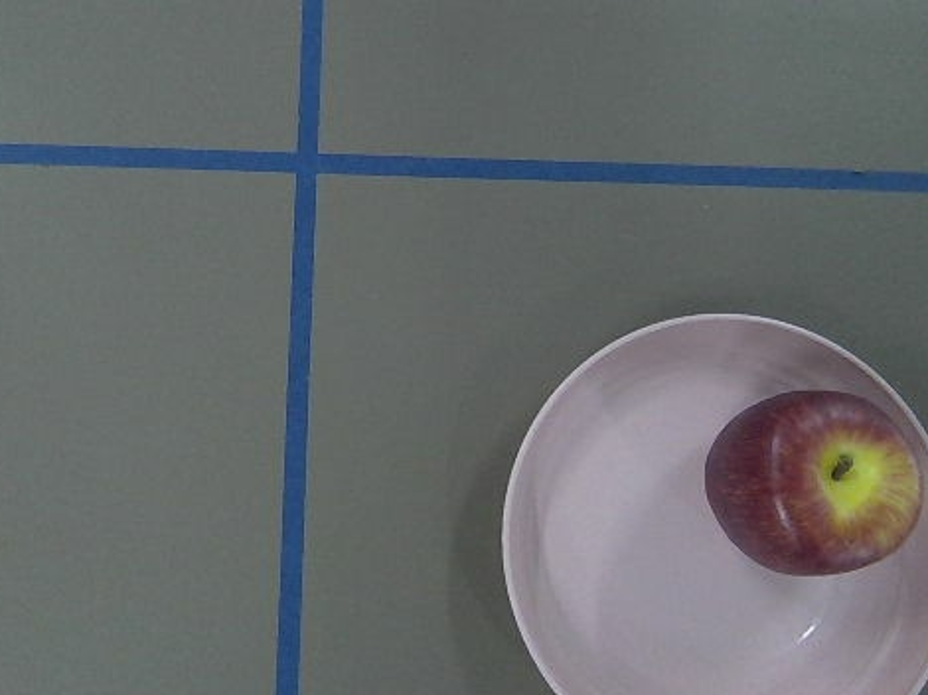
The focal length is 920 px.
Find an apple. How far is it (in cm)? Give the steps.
Location: (812, 482)
Edge pixels: (722, 530), (902, 440)
Size in the image = √((902 − 722)² + (530 − 440)²) = 201 px
Real size ≈ 7.8 cm
Depth = focal length × real size / size in the image = 920 × 7.8 / 201 = 35.7 cm
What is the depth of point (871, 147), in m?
0.451
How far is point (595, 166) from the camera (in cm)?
44.6
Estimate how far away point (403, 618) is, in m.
0.416
